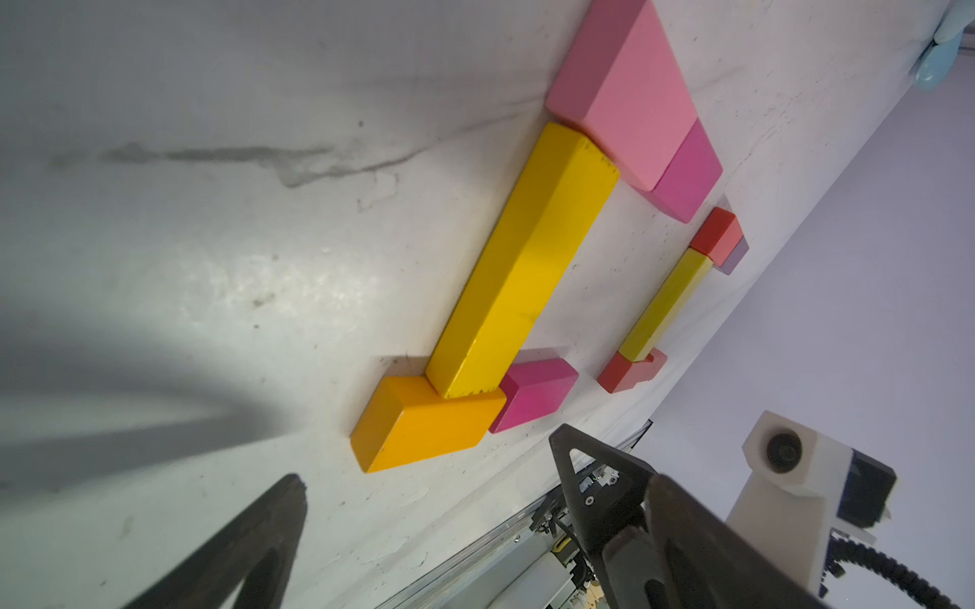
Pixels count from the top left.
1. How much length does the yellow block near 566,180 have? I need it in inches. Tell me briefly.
My estimate is 3.5 inches.
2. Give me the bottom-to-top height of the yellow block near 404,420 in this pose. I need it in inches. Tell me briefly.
I'd say 0.6 inches.
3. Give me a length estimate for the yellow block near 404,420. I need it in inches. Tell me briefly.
About 2.4 inches, I think.
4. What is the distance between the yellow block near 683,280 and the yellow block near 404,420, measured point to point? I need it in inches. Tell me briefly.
8.9 inches
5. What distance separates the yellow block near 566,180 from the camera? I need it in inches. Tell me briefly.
The yellow block near 566,180 sits about 3.8 inches away.
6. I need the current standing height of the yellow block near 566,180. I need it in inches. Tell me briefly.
I'd say 0.6 inches.
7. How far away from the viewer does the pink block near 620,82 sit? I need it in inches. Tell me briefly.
It's 3.5 inches away.
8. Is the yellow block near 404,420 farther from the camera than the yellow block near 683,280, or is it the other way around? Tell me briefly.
The yellow block near 683,280, I'd say.
